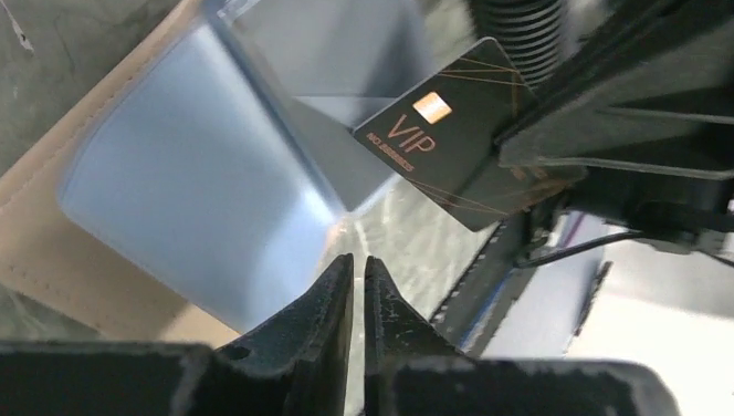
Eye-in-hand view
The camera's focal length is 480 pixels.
more distant: point (583, 184) or point (434, 241) = point (583, 184)
distance point (520, 267) to point (434, 241) (centimetres) = 18
depth reading for point (520, 267) (centimetres) = 44
distance from point (410, 280) to point (583, 184) (centimetres) = 26
point (410, 280) camera range (centimetres) = 28
foreground pick, point (279, 365) vs point (518, 204) = point (279, 365)
point (694, 401) range from camera (centimetres) = 93
